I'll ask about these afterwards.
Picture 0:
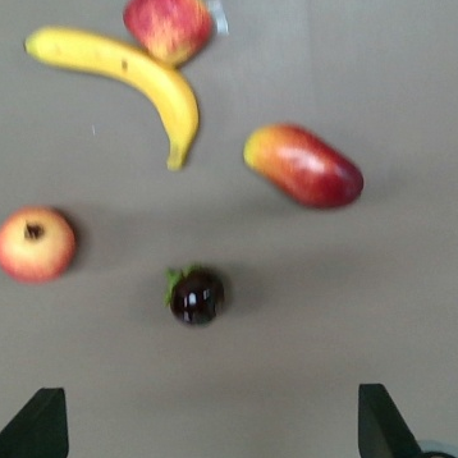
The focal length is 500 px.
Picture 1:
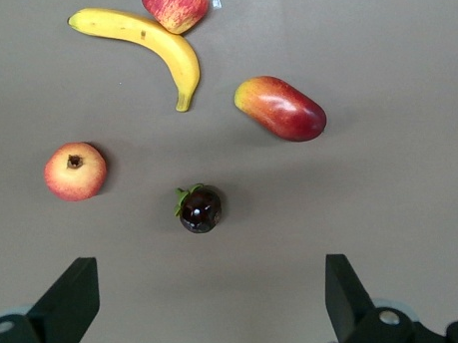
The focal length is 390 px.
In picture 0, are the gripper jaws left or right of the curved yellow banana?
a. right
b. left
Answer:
a. right
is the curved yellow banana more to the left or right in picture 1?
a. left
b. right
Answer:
a. left
